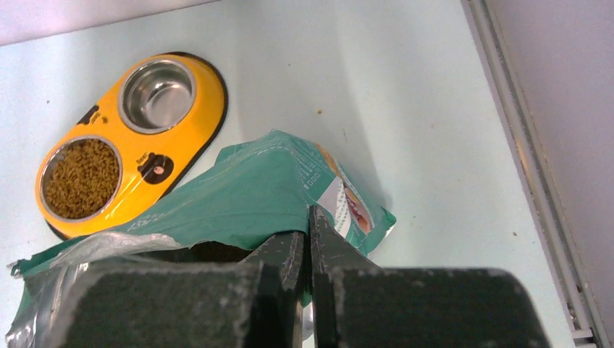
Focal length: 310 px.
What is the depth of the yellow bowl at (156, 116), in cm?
49.9
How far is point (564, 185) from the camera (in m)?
0.457
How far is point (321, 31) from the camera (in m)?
0.553
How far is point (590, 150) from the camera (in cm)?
41.7
